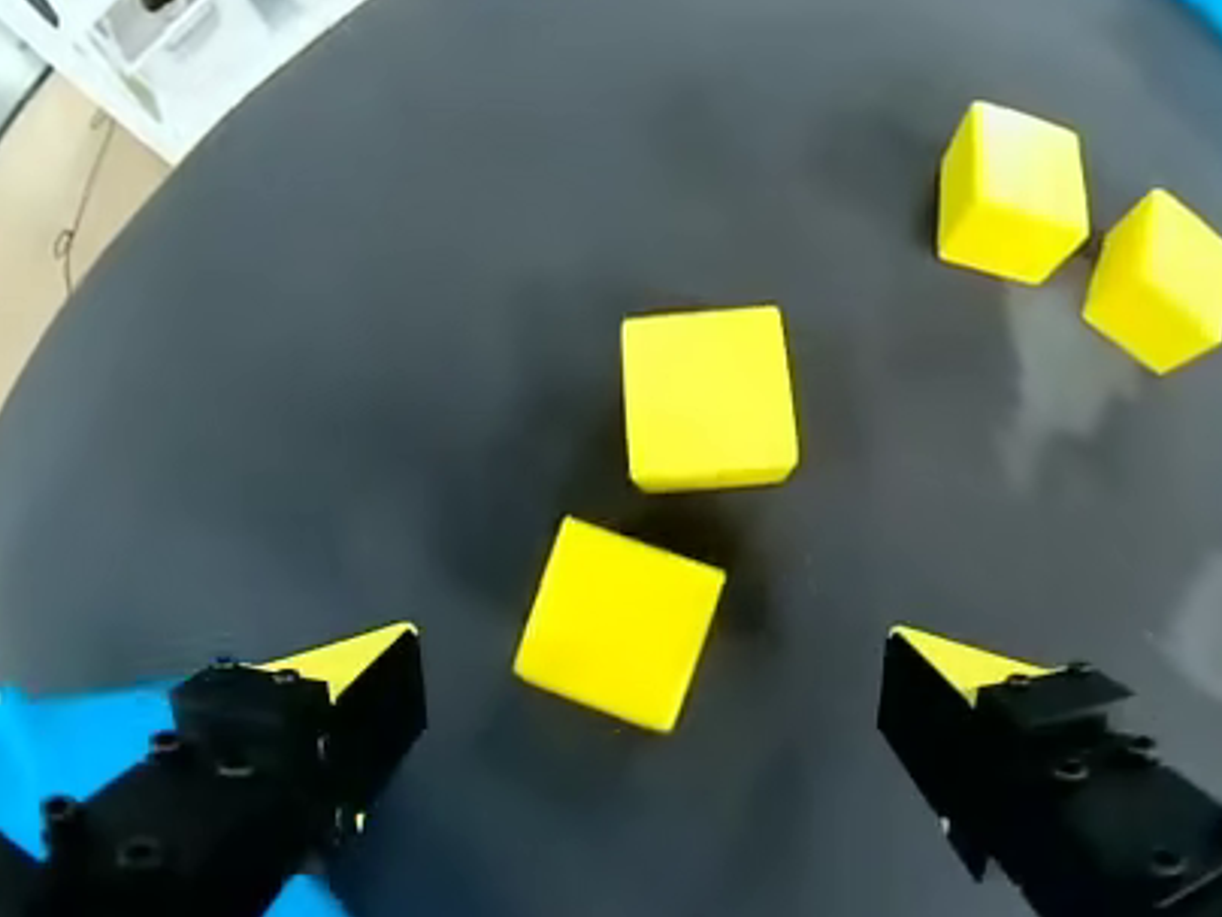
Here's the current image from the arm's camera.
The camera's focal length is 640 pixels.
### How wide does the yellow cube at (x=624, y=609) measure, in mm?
About 29mm

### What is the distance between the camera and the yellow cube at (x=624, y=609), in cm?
About 10.6cm

